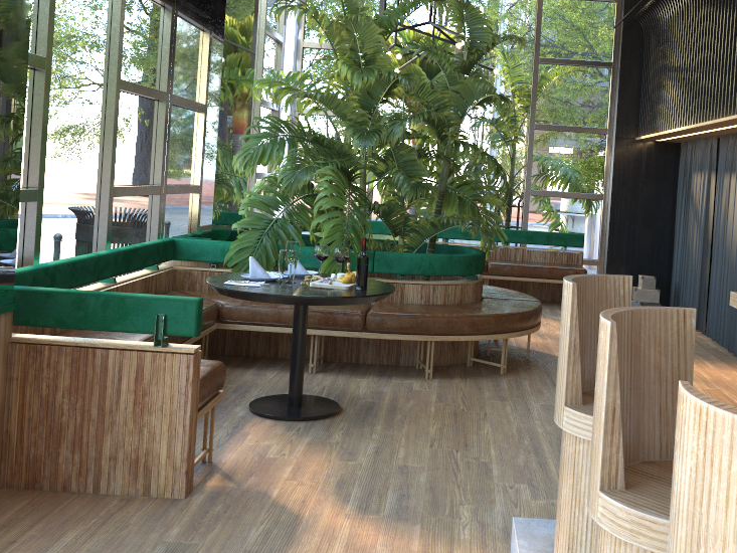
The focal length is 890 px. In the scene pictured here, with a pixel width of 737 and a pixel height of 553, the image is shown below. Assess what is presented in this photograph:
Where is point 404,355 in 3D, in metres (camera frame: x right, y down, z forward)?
(0.28, 0.59, 6.79)

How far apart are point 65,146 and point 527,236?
256 inches

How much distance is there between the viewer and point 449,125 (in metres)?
7.14

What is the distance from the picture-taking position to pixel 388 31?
7.65 metres

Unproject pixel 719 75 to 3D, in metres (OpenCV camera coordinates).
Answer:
(2.94, -1.67, 7.13)

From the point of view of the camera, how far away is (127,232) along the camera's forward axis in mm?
6444

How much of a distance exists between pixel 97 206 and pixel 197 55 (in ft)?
5.16

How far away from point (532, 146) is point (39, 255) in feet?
22.7

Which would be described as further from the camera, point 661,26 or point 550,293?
point 550,293

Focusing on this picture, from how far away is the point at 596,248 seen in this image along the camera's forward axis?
10808mm

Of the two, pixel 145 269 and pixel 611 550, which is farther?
pixel 145 269

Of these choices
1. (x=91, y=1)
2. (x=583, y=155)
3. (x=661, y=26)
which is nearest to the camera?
(x=91, y=1)

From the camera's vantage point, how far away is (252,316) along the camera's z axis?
634 cm

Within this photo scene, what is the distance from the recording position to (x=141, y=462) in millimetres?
3998

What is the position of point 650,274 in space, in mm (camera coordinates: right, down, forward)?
(3396, -4, 10553)

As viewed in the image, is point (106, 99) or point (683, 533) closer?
point (683, 533)

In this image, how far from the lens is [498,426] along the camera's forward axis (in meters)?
5.26

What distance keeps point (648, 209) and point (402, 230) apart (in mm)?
4459

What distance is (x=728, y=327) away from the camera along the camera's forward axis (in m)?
8.05

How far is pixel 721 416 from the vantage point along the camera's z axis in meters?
1.30

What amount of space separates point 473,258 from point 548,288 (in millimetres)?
4103

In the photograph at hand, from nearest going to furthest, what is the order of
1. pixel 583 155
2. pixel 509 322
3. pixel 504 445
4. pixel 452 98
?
1. pixel 504 445
2. pixel 509 322
3. pixel 452 98
4. pixel 583 155

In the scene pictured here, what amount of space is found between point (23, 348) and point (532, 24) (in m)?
8.17
